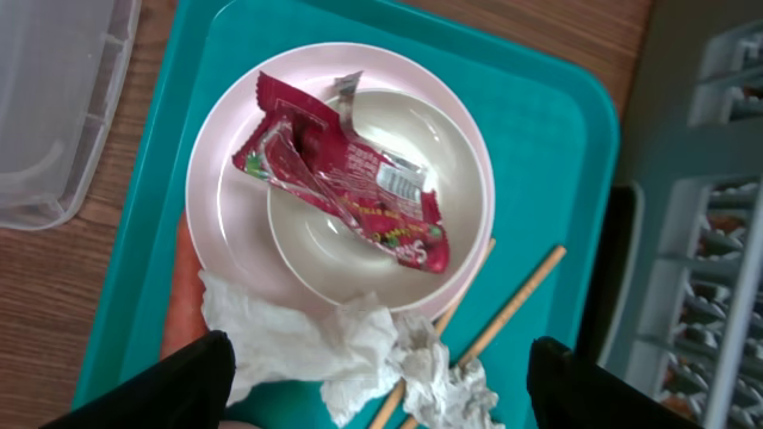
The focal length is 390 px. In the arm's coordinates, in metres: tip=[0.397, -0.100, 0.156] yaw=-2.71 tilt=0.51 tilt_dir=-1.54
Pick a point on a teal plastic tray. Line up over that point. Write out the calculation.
Teal plastic tray: at (539, 105)
Spot straight below the gripper: (329, 270)
Error right in the picture ≈ 0.151 m
Error up in the picture ≈ 0.115 m
Picture right, in the arm's axes = (cos(yaw), sin(yaw)) = (cos(-2.71), sin(-2.71)) = (-0.908, -0.418)
Picture up, in the arm's axes = (-sin(yaw), cos(yaw)) = (0.418, -0.908)
Move = error right × picture right + error up × picture up = 0.151 × (-0.908, -0.418) + 0.115 × (0.418, -0.908) = (-0.089, -0.168) m
Target = tip + move = (0.397, -0.100) + (-0.089, -0.168) = (0.308, -0.268) m
Distance to move = √((-0.089)² + (-0.168)²) = 0.190 m
Lined up before the move (within 0.02 m)? 0.190 ≥ 0.02, so no
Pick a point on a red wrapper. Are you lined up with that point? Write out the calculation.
Red wrapper: at (314, 160)
Spot straight below the gripper: (329, 270)
Error right in the picture ≈ -0.012 m
Error up in the picture ≈ 0.063 m
Picture right, in the arm's axes = (cos(yaw), sin(yaw)) = (cos(-2.71), sin(-2.71)) = (-0.908, -0.418)
Picture up, in the arm's axes = (-sin(yaw), cos(yaw)) = (0.418, -0.908)
Move = error right × picture right + error up × picture up = -0.012 × (-0.908, -0.418) + 0.063 × (0.418, -0.908) = (0.037, -0.052) m
Target = tip + move = (0.397, -0.100) + (0.037, -0.052) = (0.434, -0.152) m
Distance to move = √(0.037² + (-0.052)²) = 0.064 m
Lined up (within 0.02 m)? 0.064 ≥ 0.02, so no
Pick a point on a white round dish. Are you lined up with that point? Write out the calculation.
White round dish: at (227, 197)
Spot straight below the gripper: (329, 270)
Error right in the picture ≈ -0.061 m
Error up in the picture ≈ 0.045 m
Picture right, in the arm's axes = (cos(yaw), sin(yaw)) = (cos(-2.71), sin(-2.71)) = (-0.908, -0.418)
Picture up, in the arm's axes = (-sin(yaw), cos(yaw)) = (0.418, -0.908)
Move = error right × picture right + error up × picture up = -0.061 × (-0.908, -0.418) + 0.045 × (0.418, -0.908) = (0.074, -0.015) m
Target = tip + move = (0.397, -0.100) + (0.074, -0.015) = (0.471, -0.115) m
Distance to move = √(0.074² + (-0.015)²) = 0.076 m
Lined up (within 0.02 m)? 0.076 ≥ 0.02, so no
